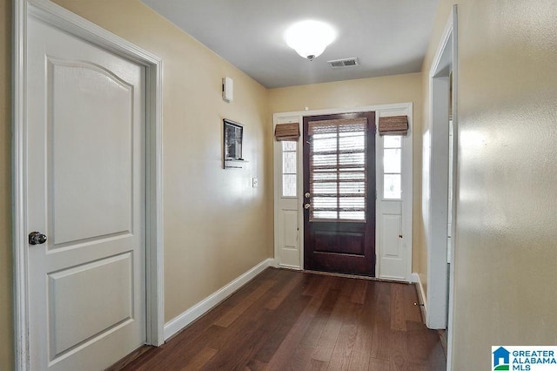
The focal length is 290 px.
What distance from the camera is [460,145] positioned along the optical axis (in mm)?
1446

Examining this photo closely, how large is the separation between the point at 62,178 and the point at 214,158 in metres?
1.43

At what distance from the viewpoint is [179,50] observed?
246 cm

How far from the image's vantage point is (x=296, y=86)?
13.1ft

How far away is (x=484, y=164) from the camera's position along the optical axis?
1097 millimetres

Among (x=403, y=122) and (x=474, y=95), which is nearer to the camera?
(x=474, y=95)

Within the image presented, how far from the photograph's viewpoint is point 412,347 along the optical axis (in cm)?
218

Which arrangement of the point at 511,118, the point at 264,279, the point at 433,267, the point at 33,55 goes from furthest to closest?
the point at 264,279
the point at 433,267
the point at 33,55
the point at 511,118

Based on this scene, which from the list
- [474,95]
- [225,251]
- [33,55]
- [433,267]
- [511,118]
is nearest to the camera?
[511,118]

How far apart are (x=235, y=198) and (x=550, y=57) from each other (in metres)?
2.93

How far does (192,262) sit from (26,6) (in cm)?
203

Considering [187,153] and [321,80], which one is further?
[321,80]

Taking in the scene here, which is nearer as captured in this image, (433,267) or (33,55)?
(33,55)

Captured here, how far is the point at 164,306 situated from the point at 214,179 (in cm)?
122

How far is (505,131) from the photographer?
0.91 metres

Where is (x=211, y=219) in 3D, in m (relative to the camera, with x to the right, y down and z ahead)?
(-0.67, 0.33, 2.88)

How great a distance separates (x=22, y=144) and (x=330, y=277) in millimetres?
3325

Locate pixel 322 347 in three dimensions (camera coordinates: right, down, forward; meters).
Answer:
(0.33, 1.22, 2.20)

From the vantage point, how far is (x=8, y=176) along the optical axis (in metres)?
1.37

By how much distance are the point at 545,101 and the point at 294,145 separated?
3378 millimetres

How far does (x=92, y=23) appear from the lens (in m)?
1.73

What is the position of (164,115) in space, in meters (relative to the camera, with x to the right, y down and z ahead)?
(-0.90, -0.55, 2.29)

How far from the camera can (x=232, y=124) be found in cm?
324
